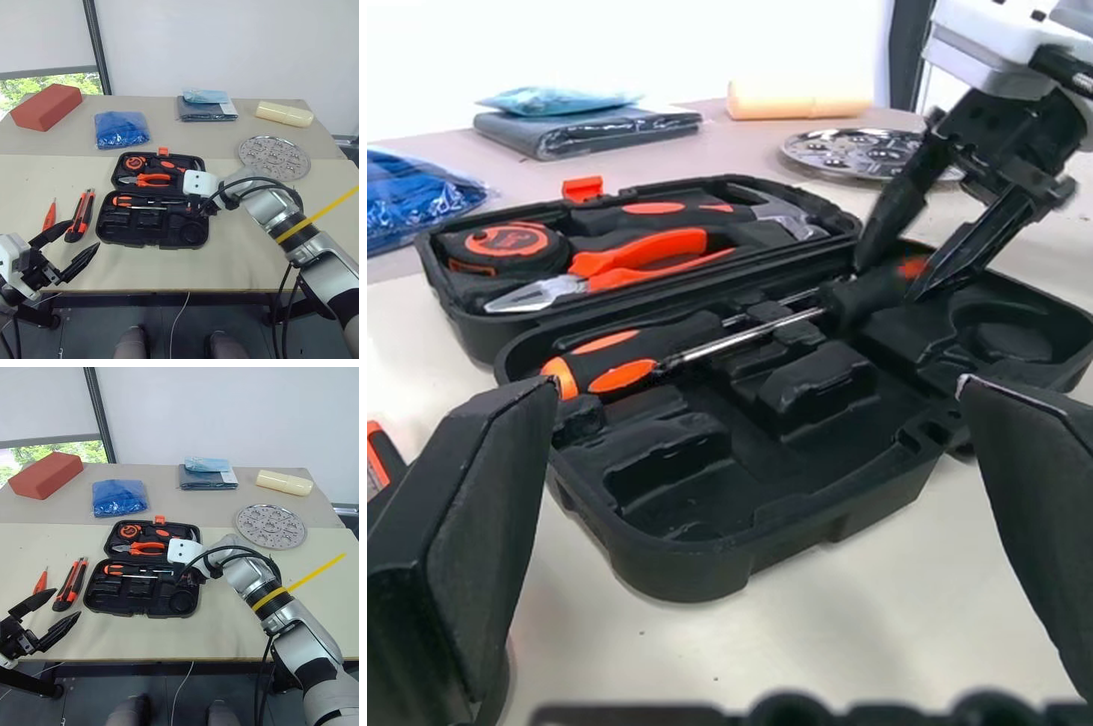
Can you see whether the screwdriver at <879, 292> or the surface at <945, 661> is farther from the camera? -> screwdriver at <879, 292>
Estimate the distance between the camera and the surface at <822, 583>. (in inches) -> 7.0
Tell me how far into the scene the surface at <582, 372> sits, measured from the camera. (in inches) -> 9.0
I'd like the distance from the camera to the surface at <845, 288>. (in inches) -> 11.5
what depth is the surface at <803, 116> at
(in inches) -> 30.4
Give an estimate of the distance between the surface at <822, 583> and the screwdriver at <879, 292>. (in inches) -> 6.2
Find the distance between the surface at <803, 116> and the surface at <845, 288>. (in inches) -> 22.0
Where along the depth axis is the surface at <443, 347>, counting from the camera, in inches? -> 10.8
